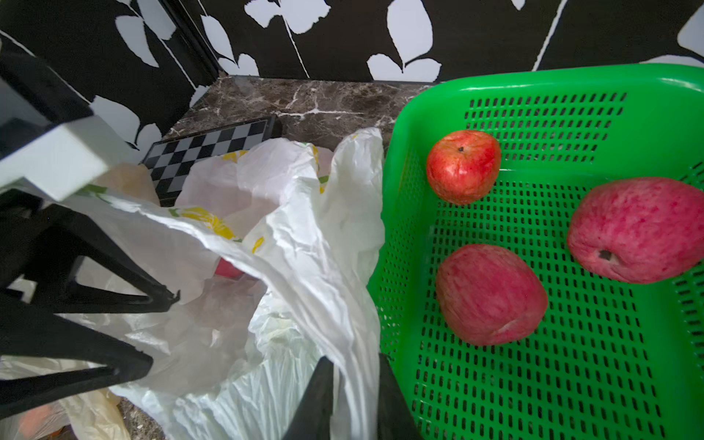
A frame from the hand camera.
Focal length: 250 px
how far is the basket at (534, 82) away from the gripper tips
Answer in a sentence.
Measured from the fingertips, the basket at (534, 82) is 28.7 cm away.
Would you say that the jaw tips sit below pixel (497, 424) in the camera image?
No.
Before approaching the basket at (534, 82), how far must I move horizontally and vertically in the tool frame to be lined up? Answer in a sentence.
It's 17.1 cm right and 9.7 cm up in the gripper's frame.
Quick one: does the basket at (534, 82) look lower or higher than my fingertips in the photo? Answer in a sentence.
In the photo, the basket at (534, 82) appears higher than the fingertips.
